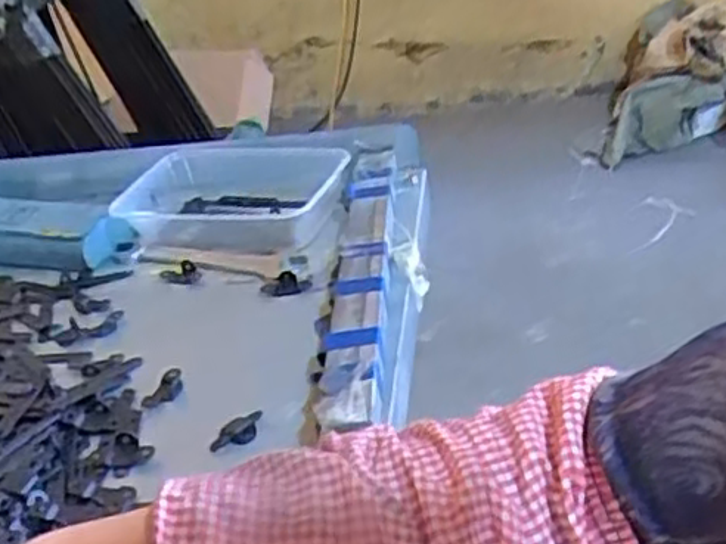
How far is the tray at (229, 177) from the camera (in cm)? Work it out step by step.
Edges: (111, 203), (338, 203)
True span ≈ 17.4 cm
Span in the image = 338 - 111 = 227 px
Focal length ≈ 900 px
Depth = focal length · true span / span in the image = 900 · 17.4 / 227 = 69.0 cm
